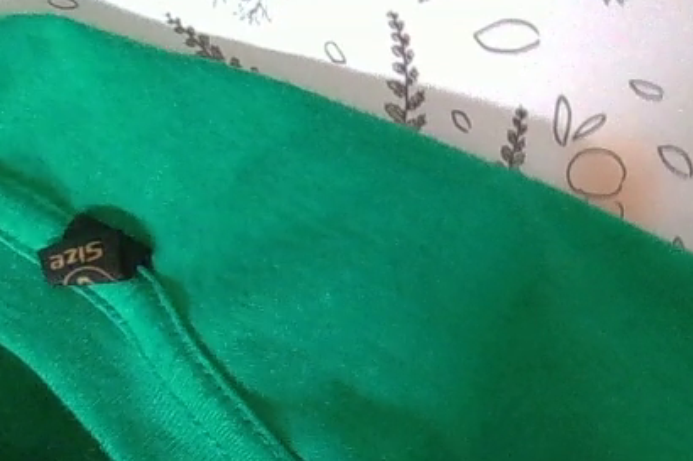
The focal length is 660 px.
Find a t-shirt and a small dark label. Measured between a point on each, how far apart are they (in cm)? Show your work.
T-shirt: at (376, 331), depth ≈ 10.2 cm
Small dark label: at (97, 252), depth ≈ 11.3 cm
Offset across the image ≈ 5.1 cm
Depth offset = 11.3 − 10.2 = 1.1 cm
Straight-line distance = √(offset across the image² + depth offset²) = √(5.1² + 1.1²) = 5.2 cm
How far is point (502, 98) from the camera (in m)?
0.11
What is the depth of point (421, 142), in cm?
10.5
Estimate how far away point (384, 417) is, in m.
0.10
